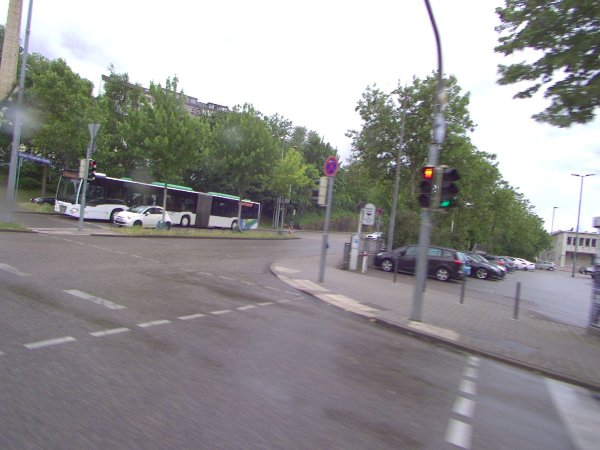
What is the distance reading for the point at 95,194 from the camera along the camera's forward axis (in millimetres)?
22240

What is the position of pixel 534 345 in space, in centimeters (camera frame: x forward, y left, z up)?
(709, -443, -219)

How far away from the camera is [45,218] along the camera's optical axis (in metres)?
20.4

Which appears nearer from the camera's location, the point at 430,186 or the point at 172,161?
the point at 430,186

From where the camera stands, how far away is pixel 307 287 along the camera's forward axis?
10169mm

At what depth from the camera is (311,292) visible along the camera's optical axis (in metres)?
9.53

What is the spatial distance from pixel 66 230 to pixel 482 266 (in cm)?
2304

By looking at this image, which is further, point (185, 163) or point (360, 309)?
point (185, 163)

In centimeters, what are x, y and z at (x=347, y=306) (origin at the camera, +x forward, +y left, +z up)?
(852, -107, -182)

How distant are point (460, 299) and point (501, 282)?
1195cm

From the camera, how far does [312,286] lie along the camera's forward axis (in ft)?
34.5

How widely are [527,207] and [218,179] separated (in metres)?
45.1

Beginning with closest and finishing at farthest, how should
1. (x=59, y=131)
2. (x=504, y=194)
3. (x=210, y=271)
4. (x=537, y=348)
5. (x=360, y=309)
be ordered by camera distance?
1. (x=537, y=348)
2. (x=360, y=309)
3. (x=210, y=271)
4. (x=59, y=131)
5. (x=504, y=194)

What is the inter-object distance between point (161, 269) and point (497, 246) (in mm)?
54428

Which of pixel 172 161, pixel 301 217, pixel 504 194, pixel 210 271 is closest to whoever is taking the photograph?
pixel 210 271

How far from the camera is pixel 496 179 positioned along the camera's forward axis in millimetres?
29427

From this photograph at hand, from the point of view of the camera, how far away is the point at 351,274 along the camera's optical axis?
15.0m

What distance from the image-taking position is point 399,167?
22603 mm

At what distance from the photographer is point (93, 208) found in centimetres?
2216

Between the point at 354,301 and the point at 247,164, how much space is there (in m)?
16.9

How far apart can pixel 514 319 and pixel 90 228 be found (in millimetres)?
19112

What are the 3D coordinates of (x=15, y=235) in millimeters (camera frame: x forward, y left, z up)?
(12774, 10079, -347)

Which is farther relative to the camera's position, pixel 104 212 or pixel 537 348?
pixel 104 212
